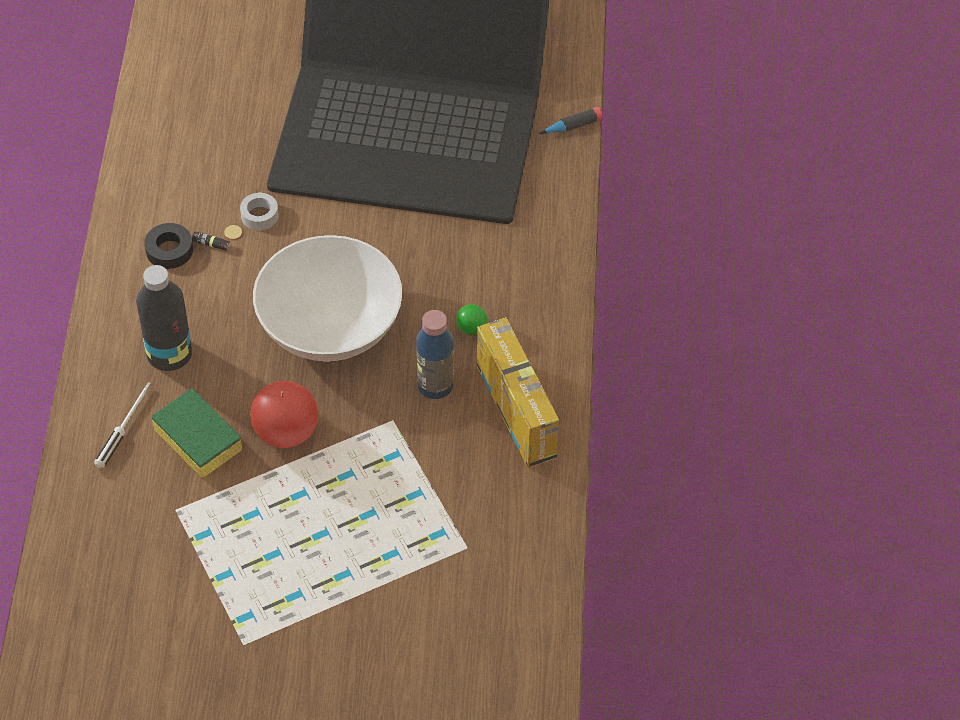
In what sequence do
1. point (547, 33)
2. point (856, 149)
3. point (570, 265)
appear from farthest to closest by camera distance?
point (856, 149), point (547, 33), point (570, 265)

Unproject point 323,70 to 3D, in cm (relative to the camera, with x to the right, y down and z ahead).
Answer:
(-22.1, -40.9, 319.6)

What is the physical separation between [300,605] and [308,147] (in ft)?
2.337

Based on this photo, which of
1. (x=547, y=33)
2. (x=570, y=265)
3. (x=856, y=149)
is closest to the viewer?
(x=570, y=265)

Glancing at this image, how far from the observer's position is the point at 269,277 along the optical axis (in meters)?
2.933

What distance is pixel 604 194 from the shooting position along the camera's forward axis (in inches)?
158.56

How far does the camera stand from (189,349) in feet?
9.528

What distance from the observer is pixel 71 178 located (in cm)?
404.0

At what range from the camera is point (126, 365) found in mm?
2911

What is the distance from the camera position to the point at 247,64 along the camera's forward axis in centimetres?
321.8

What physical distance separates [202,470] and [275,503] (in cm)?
10.0

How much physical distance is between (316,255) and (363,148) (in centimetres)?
22.1

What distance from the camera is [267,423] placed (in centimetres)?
278.5

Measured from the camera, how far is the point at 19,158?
406.7cm

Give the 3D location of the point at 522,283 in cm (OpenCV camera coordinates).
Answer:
(5.6, -10.1, 299.3)

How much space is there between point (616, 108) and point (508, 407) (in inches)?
56.73

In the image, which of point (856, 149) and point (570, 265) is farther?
point (856, 149)

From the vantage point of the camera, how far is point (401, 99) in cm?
316.3

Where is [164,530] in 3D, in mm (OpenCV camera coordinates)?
(-386, 208, 2767)

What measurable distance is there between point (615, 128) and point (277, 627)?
5.513ft

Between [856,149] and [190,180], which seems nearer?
[190,180]

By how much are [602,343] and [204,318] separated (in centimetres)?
104.8
